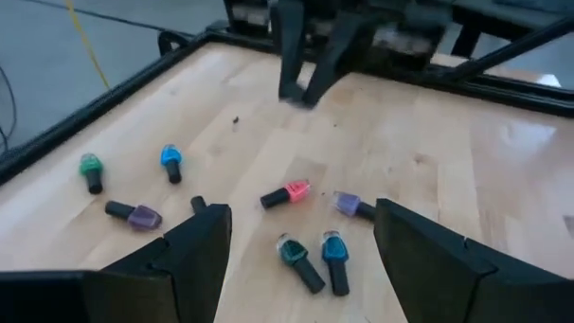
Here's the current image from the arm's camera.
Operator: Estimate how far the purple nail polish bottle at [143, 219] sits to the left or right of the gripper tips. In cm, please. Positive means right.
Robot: -14.5
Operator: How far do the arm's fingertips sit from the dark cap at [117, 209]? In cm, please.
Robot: 27.9
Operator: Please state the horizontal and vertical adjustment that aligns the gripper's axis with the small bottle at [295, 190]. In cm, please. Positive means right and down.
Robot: 1.4, 10.3
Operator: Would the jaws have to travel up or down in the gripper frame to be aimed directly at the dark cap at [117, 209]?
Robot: down
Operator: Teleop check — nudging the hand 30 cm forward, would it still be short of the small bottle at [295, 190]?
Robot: no
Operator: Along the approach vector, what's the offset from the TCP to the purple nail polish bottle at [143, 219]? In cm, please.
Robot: 17.8
